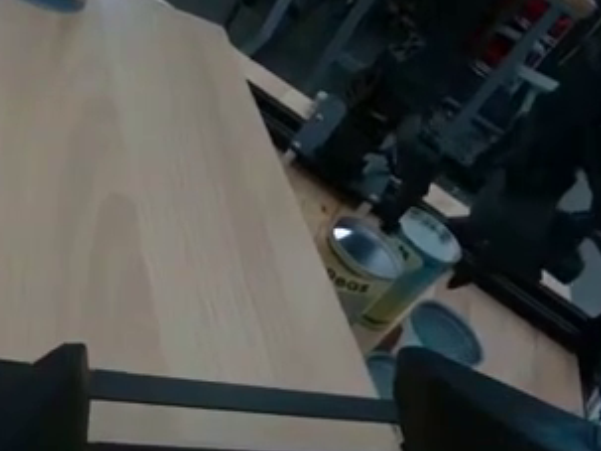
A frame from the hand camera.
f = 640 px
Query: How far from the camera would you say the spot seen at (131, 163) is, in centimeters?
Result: Somewhere near 34.7 cm.
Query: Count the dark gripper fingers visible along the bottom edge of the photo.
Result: Two gripper fingers
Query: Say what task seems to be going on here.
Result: Possibly picking up or placing cans
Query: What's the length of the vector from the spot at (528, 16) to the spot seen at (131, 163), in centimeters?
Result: Best guess: 302.4 cm.
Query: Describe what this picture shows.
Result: A tilted view from a gripper shows a broad light wood surface, with cans and blue-grey round containers grouped beside it and dark robotic equipment in the background.
